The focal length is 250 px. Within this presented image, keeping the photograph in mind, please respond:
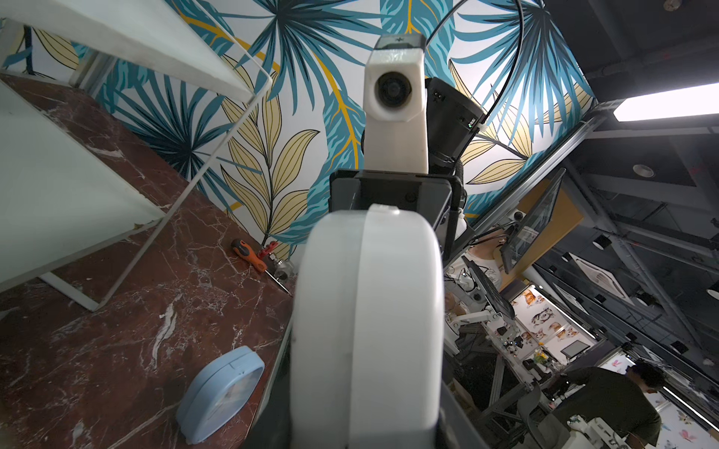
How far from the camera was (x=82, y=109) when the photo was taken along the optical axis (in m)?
0.56

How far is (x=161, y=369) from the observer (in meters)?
0.34

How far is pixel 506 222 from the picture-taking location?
76.8cm

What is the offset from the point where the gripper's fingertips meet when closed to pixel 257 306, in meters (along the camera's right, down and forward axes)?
(-0.223, 0.120, 0.456)

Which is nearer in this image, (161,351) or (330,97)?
(161,351)

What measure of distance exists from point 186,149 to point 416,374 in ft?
2.77

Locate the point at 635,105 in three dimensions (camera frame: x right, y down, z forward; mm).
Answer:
(638, -256, 579)

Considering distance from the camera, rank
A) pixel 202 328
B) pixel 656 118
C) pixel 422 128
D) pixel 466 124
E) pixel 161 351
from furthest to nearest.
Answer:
pixel 656 118 → pixel 202 328 → pixel 161 351 → pixel 466 124 → pixel 422 128

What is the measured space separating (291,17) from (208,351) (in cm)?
70.9

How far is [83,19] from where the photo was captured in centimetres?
9.6

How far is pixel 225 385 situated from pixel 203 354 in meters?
0.13

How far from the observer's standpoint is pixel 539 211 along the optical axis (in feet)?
2.13

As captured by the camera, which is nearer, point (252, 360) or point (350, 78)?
point (252, 360)

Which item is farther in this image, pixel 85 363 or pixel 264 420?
pixel 85 363

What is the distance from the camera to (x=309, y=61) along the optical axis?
0.65m

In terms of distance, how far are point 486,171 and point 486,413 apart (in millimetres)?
3095

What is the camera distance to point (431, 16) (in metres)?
0.63

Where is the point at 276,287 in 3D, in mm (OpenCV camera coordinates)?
(-212, 154, 644)

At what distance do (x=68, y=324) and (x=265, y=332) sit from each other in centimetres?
28.4

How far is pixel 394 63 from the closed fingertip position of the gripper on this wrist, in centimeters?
14.3

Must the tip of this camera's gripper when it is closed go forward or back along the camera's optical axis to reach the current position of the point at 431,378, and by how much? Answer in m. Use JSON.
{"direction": "back", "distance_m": 0.030}

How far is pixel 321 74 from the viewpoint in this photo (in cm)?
65.7

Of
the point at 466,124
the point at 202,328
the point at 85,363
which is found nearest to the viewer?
the point at 466,124

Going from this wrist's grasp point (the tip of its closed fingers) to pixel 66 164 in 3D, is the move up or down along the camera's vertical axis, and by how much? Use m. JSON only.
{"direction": "up", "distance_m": 0.105}

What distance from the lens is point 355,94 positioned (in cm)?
67.2

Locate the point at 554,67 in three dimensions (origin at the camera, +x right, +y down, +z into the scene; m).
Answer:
(0.521, -0.391, 0.671)

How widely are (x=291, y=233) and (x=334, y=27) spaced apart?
0.53 m
